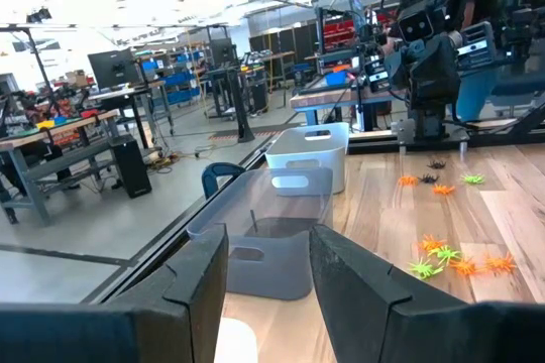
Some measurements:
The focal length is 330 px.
**Would the gripper have to move left or right to meet the white bin at 324,151?**
right

**how far do the fingers have to go forward to get to the green spider at 423,268
I need it in millimetres. A rough figure will do. Number only.**
202

**How far must the end effector move forward until its tips are level with the white bin at 324,151, in millimetres? A rough figure will do. Number only.**
422

**In image space from the wrist cam, does the gripper go up or down toward the green spider at 423,268?**
down

**can u tell if the green spider at 423,268 is left or right of gripper**
right

